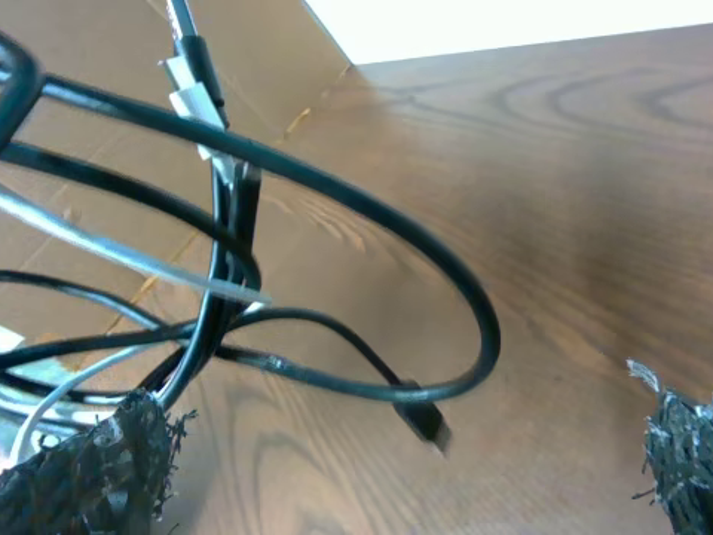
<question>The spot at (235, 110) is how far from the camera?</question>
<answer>about 0.947 meters</answer>
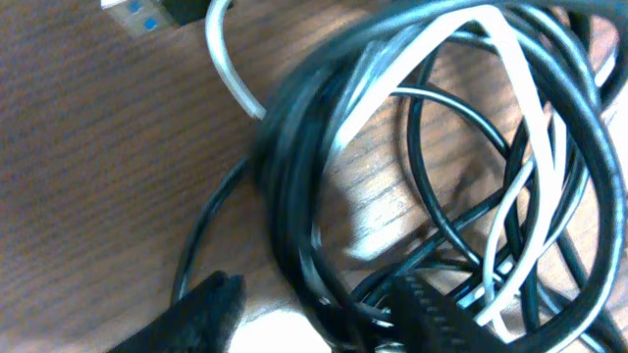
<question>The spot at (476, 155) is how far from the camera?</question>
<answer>about 0.125 meters</answer>
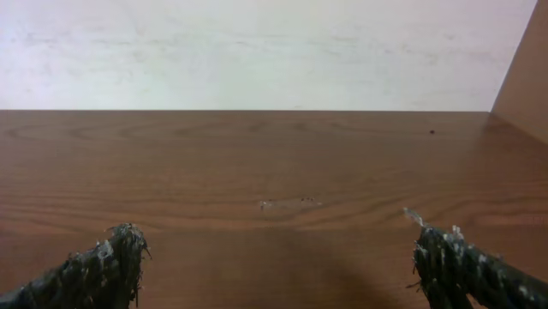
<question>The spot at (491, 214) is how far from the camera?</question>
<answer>about 0.354 meters</answer>
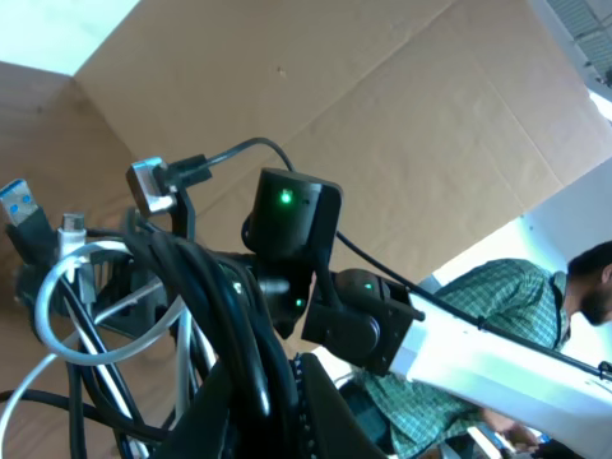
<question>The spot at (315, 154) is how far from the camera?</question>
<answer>about 0.858 meters</answer>
